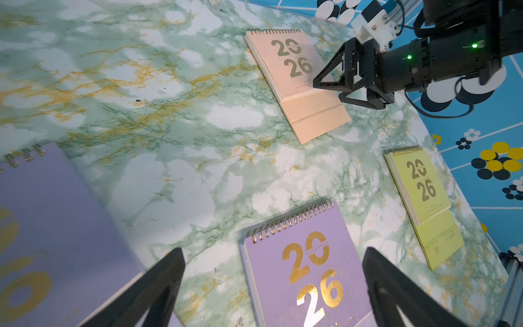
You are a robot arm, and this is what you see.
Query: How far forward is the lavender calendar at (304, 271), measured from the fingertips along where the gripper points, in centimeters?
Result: 7.4 cm
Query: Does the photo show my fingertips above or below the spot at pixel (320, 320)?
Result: above
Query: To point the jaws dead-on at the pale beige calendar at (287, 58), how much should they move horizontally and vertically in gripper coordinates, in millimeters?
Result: right: 34 mm, up: 82 mm
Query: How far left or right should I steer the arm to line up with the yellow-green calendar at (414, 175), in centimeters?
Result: right: 31.2 cm
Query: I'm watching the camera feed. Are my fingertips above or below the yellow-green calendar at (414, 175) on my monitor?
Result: below
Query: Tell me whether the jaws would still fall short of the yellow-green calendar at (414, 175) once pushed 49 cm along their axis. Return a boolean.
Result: false
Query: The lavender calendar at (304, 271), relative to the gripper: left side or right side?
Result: right
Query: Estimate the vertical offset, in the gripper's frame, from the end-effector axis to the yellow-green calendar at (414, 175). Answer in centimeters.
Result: down: 13.0 cm
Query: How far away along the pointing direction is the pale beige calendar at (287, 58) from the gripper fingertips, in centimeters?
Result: 33.3 cm
